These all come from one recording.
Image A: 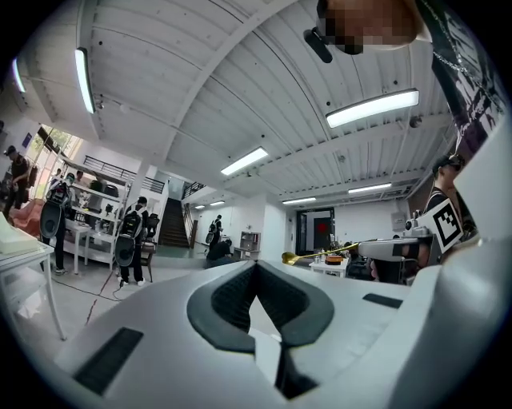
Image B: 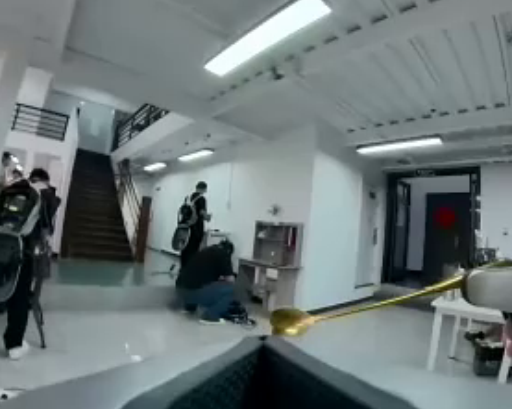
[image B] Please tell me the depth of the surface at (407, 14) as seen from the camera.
5.7 feet.
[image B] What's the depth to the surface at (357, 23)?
6.6 feet.
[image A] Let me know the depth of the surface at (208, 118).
5.5 feet.
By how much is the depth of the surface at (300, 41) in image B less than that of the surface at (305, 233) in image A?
10.9 feet.
